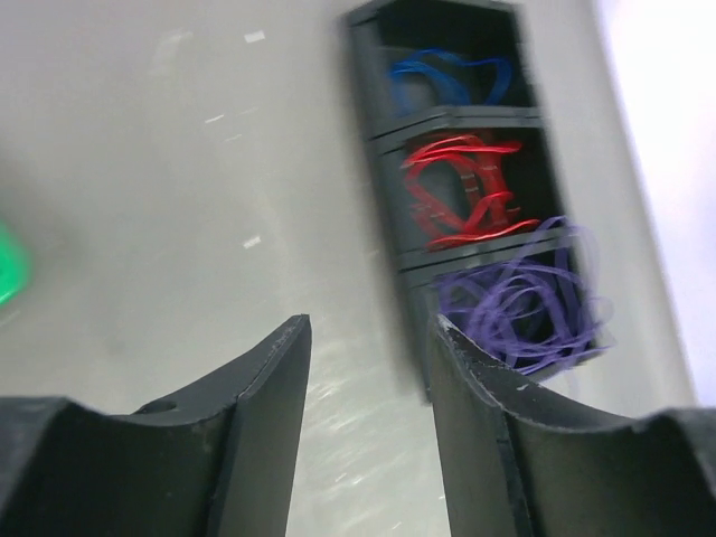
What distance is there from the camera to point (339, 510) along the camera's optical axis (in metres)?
0.364

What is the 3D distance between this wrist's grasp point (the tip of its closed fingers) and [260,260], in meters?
0.232

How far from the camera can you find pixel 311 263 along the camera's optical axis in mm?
383

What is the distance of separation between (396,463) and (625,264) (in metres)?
0.426

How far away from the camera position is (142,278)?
0.320 m

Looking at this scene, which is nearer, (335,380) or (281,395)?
(281,395)

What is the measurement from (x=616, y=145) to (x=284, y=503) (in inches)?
26.91

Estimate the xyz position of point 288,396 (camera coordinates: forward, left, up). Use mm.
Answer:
(112, 19, -33)

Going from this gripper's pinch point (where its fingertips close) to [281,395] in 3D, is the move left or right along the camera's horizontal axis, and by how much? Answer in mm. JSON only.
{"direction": "left", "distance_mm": 21}

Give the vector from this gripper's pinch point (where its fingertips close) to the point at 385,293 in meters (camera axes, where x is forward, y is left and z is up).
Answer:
(0.263, -0.019, -0.004)

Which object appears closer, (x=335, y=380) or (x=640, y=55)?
(x=335, y=380)

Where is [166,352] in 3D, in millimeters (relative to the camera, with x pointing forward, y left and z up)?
(320, 146, -62)

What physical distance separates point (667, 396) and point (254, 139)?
0.629 meters

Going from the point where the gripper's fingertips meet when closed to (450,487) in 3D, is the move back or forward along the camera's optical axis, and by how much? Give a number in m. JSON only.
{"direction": "back", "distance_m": 0.042}

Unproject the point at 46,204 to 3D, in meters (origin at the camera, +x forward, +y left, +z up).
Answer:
(0.299, 0.219, 0.045)

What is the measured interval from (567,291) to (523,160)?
14.4cm

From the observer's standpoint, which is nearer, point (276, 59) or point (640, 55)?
point (276, 59)

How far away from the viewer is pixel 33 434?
0.110 ft

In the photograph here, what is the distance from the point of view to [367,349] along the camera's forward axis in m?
0.396

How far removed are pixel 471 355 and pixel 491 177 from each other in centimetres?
41.2

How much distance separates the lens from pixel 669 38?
2.020ft

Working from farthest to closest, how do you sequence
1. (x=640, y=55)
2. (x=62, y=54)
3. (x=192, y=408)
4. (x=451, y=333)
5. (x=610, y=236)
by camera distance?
(x=640, y=55), (x=610, y=236), (x=62, y=54), (x=451, y=333), (x=192, y=408)

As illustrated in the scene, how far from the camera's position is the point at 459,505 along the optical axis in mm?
96

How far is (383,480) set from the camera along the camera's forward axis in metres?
0.386

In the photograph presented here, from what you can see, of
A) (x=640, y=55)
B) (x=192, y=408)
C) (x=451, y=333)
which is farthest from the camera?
(x=640, y=55)

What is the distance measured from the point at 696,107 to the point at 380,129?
50.2 centimetres

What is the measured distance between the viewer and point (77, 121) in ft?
1.030
